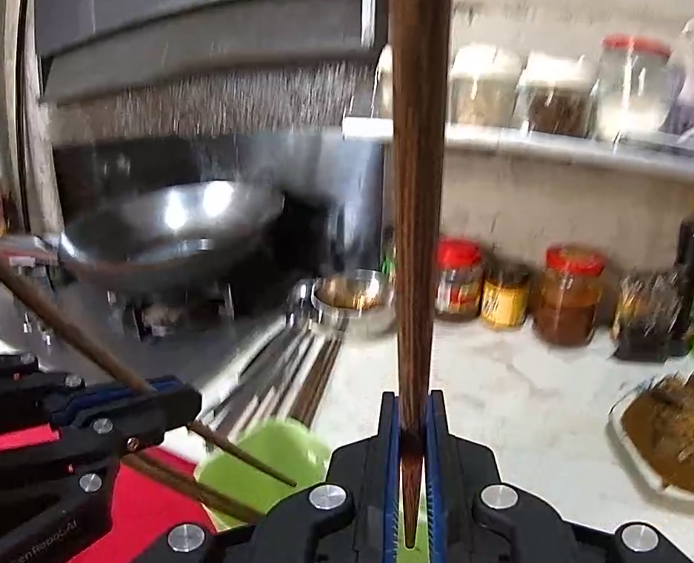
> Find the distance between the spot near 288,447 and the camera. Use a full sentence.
The estimated depth of the spot near 288,447 from the camera is 29.0 centimeters.
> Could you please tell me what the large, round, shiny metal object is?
It is a wok.
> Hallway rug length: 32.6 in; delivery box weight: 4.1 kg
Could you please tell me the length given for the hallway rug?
32.6 in
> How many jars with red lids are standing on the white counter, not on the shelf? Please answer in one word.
Two
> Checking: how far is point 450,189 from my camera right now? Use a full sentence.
The estimated depth of point 450,189 from the camera is 65.5 centimeters.
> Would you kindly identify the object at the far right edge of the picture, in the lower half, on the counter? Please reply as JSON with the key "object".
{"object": "dish of brown food"}
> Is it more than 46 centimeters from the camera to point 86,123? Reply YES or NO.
YES
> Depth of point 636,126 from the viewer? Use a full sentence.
The z-distance from the camera to point 636,126 is 41.3 centimeters.
